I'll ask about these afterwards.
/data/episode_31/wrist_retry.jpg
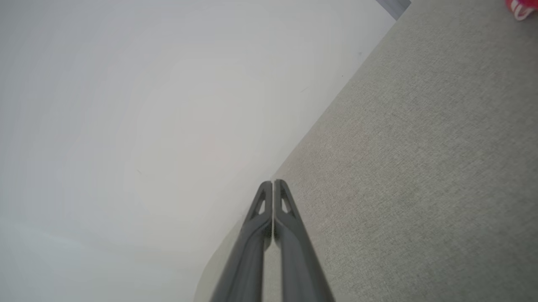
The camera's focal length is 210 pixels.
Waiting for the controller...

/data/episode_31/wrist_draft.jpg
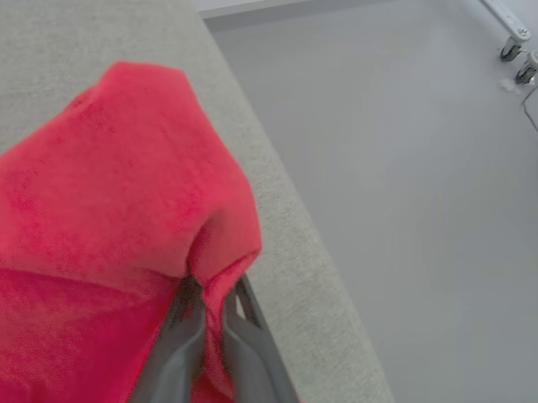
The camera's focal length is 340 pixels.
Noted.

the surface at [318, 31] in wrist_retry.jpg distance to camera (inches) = 19.6
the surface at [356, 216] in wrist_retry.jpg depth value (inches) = 8.3
